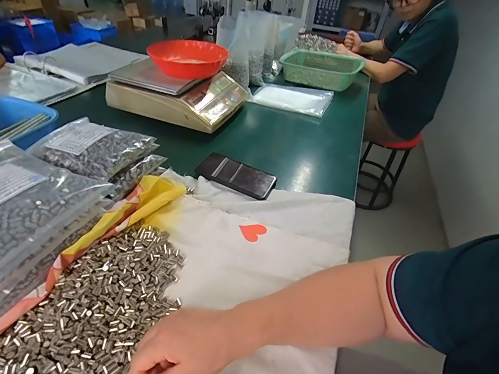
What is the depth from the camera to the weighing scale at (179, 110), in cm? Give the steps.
Opposite edges: (110, 73), (239, 108)
Real span across the line of sight ≈ 39.6 cm
Span in pixels = √((239 − 110)² + (108 − 73)²) = 134 px
Focal length ≈ 270 px
Distance from the camera = focal length × real span ÷ span in pixels = 270 × 39.6 ÷ 134 = 79.8 cm
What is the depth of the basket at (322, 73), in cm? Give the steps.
Opposite edges: (279, 59), (359, 71)
Real span across the line of sight ≈ 31.7 cm
Span in pixels = √((359 − 279)² + (71 − 59)²) = 81 px
Distance from the camera = focal length × real span ÷ span in pixels = 270 × 31.7 ÷ 81 = 105.7 cm
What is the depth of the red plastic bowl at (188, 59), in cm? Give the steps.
Opposite edges: (147, 54), (228, 54)
Real span across the line of sight ≈ 22.6 cm
Span in pixels = 228 − 147 = 81 px
Distance from the camera = focal length × real span ÷ span in pixels = 270 × 22.6 ÷ 81 = 75.3 cm
